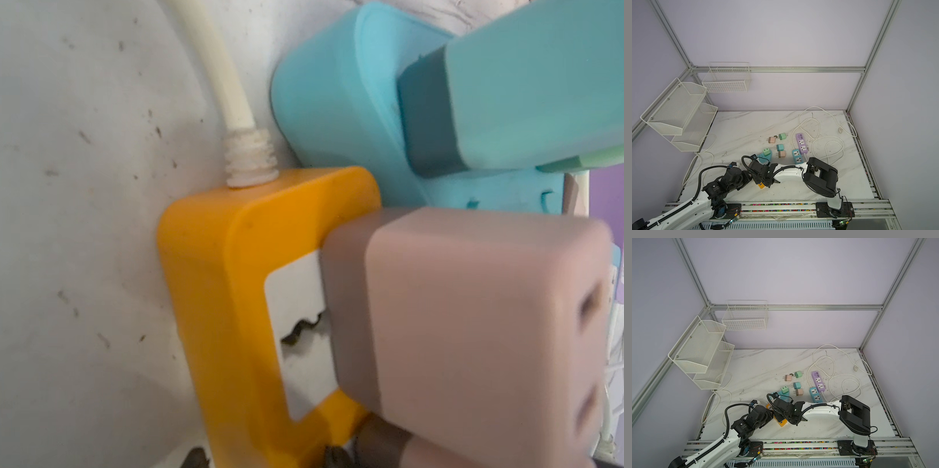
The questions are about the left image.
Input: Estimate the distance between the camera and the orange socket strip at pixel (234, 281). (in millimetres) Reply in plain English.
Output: Along the camera's viewing axis, the orange socket strip at pixel (234, 281) is 74 mm out.
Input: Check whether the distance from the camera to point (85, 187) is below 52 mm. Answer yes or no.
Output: No
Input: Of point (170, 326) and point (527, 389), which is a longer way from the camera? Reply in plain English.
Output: Comparing how far point (170, 326) and point (527, 389) are from the camera, the farther is point (170, 326).
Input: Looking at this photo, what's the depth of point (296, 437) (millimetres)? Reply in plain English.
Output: The z-distance from the camera to point (296, 437) is 86 mm.
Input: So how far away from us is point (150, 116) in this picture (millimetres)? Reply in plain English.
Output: By my estimate, point (150, 116) is 89 mm from the camera.
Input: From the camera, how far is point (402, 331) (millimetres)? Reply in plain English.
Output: The picture puts point (402, 331) at a depth of 78 mm.
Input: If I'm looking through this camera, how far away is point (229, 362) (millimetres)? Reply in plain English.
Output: The distance from the camera to point (229, 362) is 81 mm.
